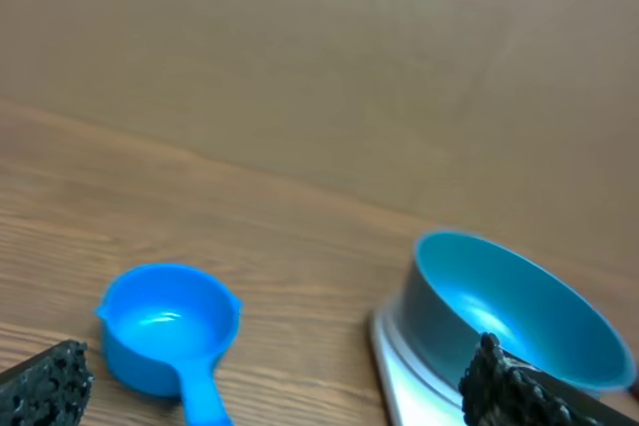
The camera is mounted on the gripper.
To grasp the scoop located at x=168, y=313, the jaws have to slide left.
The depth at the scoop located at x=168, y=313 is 304 mm.
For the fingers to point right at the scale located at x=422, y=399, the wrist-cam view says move down.
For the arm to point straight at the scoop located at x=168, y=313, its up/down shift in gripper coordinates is 124 mm down.
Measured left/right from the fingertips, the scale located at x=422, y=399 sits 104 mm right.
